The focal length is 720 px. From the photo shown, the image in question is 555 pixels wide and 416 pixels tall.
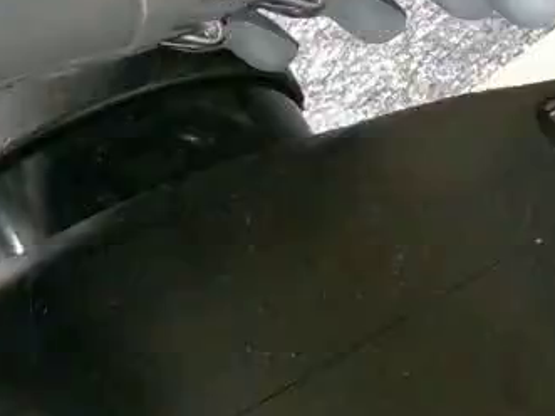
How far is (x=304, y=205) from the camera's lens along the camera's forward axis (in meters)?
0.12

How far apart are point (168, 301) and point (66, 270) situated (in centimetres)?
1.6

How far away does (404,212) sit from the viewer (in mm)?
127

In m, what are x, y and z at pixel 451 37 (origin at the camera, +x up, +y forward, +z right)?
(0.090, 0.369, 0.092)

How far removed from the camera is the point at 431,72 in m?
0.38

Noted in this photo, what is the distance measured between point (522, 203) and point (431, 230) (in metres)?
0.02

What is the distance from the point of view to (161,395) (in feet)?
0.35

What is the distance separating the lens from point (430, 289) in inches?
4.84

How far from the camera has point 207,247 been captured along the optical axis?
0.12 meters

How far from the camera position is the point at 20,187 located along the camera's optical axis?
0.417 ft

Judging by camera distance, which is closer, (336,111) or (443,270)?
(443,270)

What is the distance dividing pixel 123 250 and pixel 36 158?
0.084 ft

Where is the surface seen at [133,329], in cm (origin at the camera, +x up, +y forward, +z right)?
(-1.8, 11.1, -2.1)

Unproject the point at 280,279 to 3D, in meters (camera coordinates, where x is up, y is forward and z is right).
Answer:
(-0.011, 0.117, 0.001)

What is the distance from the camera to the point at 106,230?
0.380ft

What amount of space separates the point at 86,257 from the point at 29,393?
2.1cm

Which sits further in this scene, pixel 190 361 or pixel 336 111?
pixel 336 111

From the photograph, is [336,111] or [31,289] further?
[336,111]

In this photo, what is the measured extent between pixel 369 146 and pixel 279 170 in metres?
0.02

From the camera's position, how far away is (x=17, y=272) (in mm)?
115
